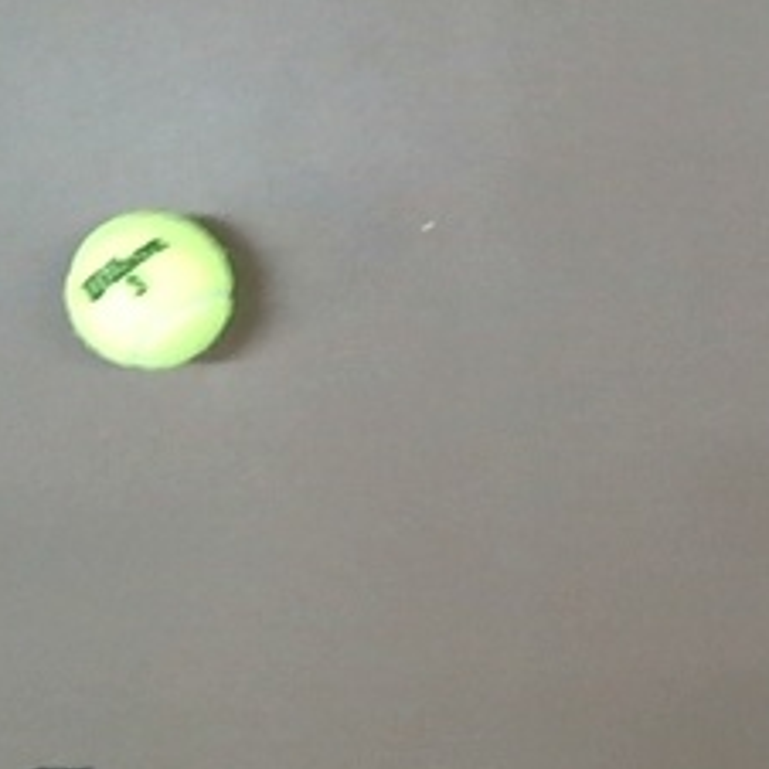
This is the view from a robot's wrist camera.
Q: Is a finger opening of 3cm too small for the tennis ball?
A: yes
Q: Horizontally speaking, does the tennis ball need to move left or right to be in the middle of the image?
A: right
